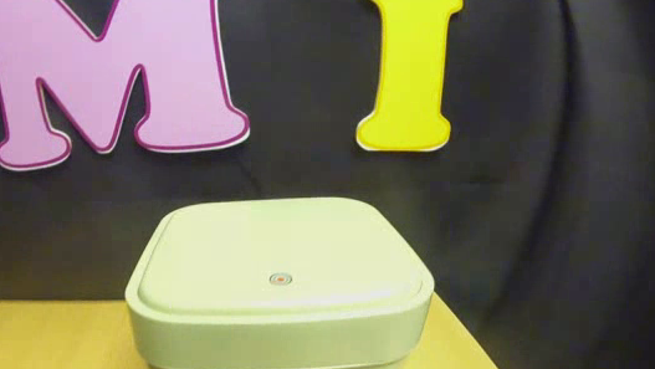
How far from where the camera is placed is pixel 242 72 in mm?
477

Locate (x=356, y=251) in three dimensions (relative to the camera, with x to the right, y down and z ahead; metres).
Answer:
(0.022, 0.051, 0.280)

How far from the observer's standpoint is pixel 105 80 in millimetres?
418

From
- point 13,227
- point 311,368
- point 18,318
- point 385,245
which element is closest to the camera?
point 311,368

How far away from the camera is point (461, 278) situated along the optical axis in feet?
2.520

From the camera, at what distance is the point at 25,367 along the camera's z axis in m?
0.405

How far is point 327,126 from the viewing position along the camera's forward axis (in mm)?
544

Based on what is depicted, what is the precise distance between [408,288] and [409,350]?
42 millimetres

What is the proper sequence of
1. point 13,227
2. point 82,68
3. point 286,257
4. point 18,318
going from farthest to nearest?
point 18,318 → point 13,227 → point 82,68 → point 286,257

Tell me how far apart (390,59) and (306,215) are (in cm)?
30.7

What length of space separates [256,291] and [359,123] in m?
0.384

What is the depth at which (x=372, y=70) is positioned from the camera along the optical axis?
52.8cm

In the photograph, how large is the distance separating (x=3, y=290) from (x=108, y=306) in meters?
0.209

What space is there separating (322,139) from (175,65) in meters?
0.221

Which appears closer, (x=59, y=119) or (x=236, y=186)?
(x=59, y=119)

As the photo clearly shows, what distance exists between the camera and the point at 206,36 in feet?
1.442

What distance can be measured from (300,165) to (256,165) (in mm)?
61

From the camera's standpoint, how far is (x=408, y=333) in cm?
21.7

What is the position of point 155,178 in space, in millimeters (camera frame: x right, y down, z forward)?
(-227, -11, 501)

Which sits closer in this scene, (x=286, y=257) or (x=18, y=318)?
(x=286, y=257)

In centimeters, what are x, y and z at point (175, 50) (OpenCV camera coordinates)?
(-16.6, -18.7, 43.4)

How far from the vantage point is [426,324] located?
0.587 m

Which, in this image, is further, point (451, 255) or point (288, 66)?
point (451, 255)
